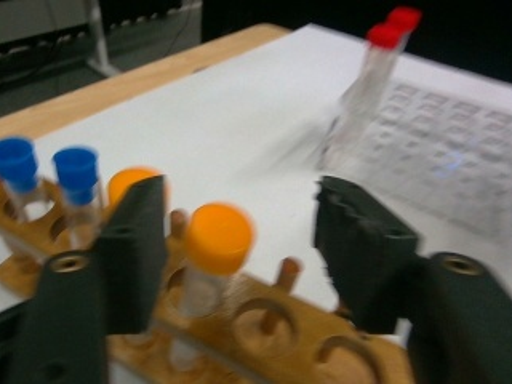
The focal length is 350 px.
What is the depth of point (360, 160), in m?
0.30
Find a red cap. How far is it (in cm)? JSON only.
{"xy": [384, 36], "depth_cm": 24.2}
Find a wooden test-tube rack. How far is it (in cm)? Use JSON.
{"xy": [309, 348], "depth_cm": 12.0}
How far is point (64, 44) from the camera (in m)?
2.07
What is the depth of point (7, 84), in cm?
169.0
